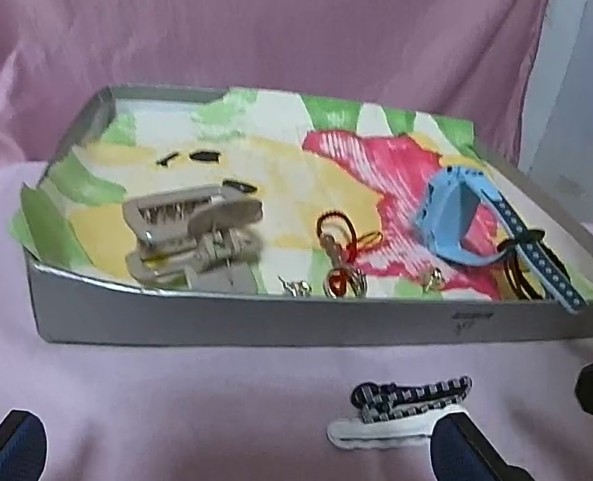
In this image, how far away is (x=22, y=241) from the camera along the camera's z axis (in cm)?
14.0

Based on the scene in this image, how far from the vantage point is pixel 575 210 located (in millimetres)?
1261

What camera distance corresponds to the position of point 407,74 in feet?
3.417

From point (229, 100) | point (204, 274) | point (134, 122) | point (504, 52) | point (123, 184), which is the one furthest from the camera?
point (504, 52)

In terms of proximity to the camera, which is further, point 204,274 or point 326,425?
point 204,274

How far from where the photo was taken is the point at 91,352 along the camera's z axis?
16.1 cm

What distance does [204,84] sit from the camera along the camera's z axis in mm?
926

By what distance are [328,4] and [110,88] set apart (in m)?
0.753

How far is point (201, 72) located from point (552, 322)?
2.831 ft

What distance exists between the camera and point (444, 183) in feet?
0.835

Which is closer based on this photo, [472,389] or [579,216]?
[472,389]

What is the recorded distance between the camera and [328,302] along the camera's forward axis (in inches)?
6.64

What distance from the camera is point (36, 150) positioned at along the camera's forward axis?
679 millimetres

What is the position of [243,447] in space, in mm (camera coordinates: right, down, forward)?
(-17, 69, 144)

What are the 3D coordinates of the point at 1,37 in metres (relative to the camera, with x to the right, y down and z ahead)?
(-0.528, -0.397, 0.681)

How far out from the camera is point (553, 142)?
52.84 inches

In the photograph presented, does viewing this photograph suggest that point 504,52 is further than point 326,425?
Yes

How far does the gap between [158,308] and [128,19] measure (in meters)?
0.844

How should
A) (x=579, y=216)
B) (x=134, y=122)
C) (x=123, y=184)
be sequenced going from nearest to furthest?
(x=123, y=184), (x=134, y=122), (x=579, y=216)

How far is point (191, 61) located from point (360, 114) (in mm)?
622

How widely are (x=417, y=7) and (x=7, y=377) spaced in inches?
43.42

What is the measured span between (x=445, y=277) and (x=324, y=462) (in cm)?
14.7

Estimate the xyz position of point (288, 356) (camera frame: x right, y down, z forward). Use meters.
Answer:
(-0.003, 0.047, 0.184)
